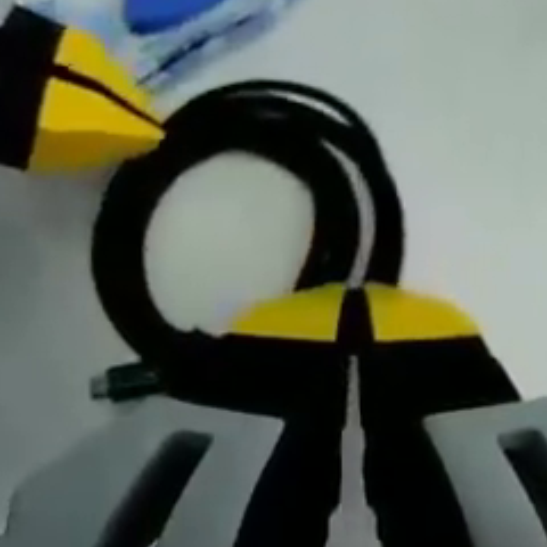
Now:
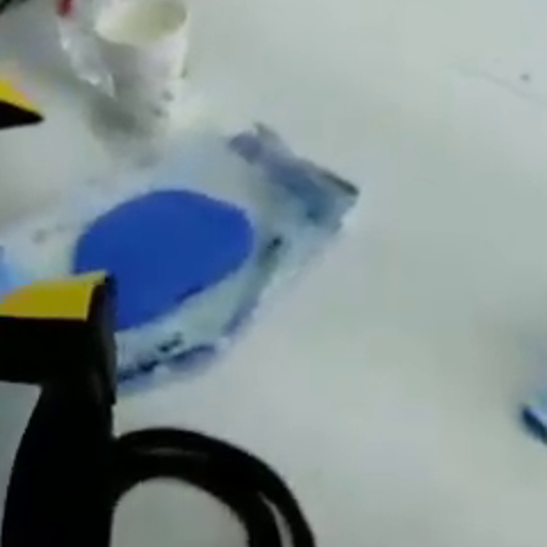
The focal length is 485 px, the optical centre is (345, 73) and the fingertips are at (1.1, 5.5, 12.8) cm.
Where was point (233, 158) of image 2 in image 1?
out of view
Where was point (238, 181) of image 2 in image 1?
out of view
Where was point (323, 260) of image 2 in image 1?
out of view
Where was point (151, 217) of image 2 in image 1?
out of view
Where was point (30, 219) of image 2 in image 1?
out of view
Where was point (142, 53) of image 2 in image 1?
out of view
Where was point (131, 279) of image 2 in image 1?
out of view
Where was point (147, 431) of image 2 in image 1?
[200, 100]
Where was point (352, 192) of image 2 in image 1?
out of view
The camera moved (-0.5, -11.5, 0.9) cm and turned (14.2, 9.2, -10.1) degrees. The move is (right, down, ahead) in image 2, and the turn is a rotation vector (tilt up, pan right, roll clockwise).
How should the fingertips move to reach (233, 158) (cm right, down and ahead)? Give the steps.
Match in image 1: out of view, so can't triangulate
Depth ≈ 30.4 cm
Right of the camera ≈ -7.2 cm
Down from the camera ≈ 5.5 cm
Offset = (right, down, depth) - fingertips = (-7.2, 5.5, 30.4) - (1.1, 5.5, 12.8) = (-8.3, 0.0, 17.6) cm
Between the fingers? no
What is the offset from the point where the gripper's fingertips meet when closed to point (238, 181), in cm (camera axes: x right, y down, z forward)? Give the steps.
Match in image 1: out of view, so can't triangulate
Depth ≈ 28.7 cm
Right of the camera ≈ -6.6 cm
Down from the camera ≈ 6.6 cm
Offset = (right, down, depth) - fingertips = (-6.6, 6.6, 28.7) - (1.1, 5.5, 12.8) = (-7.7, 1.1, 15.9) cm
Between the fingers? no
